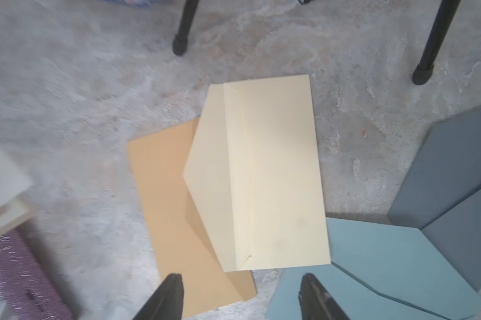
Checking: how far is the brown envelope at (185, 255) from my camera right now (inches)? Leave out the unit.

10.7

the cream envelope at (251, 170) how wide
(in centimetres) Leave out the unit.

17.1

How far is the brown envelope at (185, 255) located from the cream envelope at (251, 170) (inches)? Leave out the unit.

5.1

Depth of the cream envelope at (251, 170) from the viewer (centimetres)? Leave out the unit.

27.8

